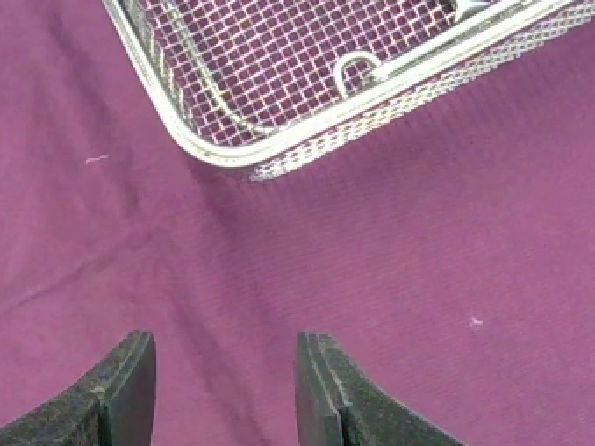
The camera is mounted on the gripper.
Estimate how far the spot at pixel (118, 334) lies from the spot at pixel (207, 439) in the physical scene. Give it in cm.
5.8 centimeters

The spot at pixel (281, 402) — depth in cm?
28.0 centimeters

Determine the distance from the spot at pixel (153, 25) to the spot at pixel (281, 402). Give it in cm.
17.3 centimeters

Which of the spot at pixel (120, 21) and the spot at pixel (118, 334) is at the greater distance from the camera?
the spot at pixel (118, 334)

